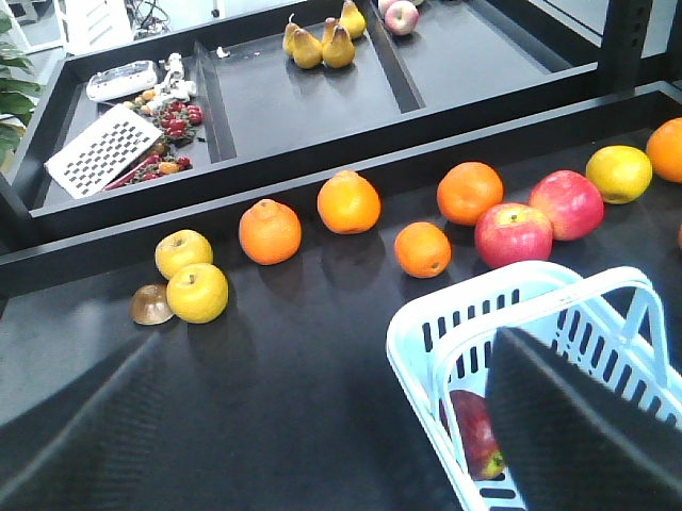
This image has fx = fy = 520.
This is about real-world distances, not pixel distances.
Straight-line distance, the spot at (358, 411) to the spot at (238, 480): 145 millimetres.
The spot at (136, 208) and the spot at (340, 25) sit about 631 millimetres from each other.
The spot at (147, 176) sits 977 millimetres from the camera.
